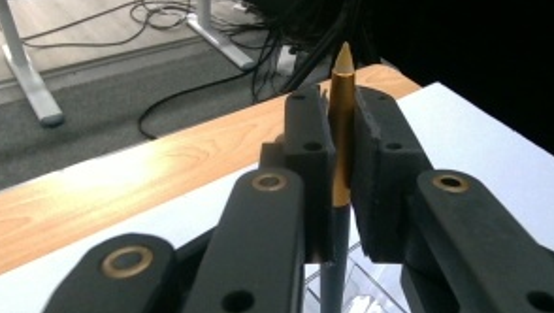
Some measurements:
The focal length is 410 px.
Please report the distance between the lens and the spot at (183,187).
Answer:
It's roughly 40.3 centimeters from the lens.
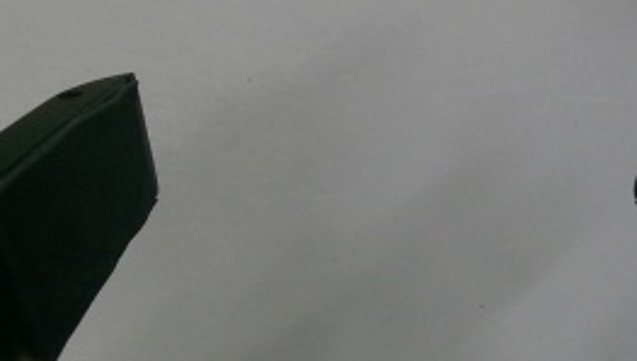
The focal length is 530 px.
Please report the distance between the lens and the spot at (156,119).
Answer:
It's roughly 19.1 centimeters from the lens.
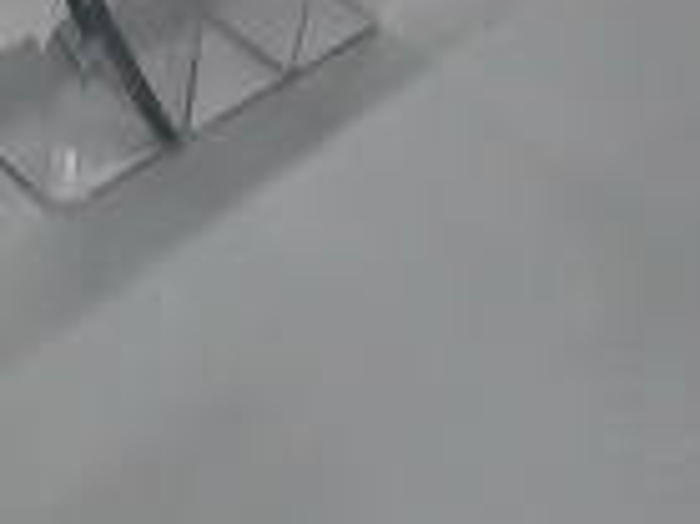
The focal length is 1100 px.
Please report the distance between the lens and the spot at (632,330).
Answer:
It's roughly 28.2 centimeters from the lens.
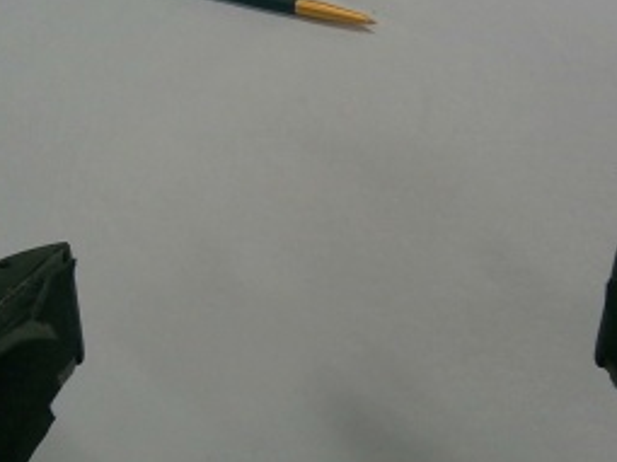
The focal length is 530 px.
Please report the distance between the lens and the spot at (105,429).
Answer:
It's roughly 15.7 centimeters from the lens.
